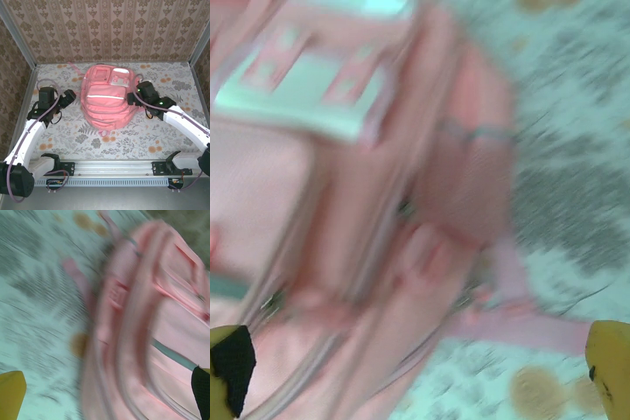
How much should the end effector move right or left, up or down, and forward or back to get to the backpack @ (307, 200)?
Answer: 56 millimeters to the left, then 1 millimeter up, then 93 millimeters forward
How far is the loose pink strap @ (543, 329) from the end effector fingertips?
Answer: 207 millimeters
